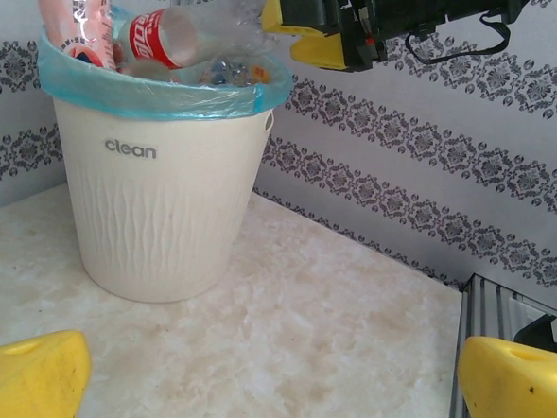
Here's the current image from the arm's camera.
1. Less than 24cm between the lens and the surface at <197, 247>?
No.
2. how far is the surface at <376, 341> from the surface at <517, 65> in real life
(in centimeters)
46cm.
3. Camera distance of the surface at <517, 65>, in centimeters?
57cm.
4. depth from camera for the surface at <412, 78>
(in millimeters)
635mm.
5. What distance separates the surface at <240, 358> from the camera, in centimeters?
45cm.
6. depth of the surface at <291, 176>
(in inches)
32in.
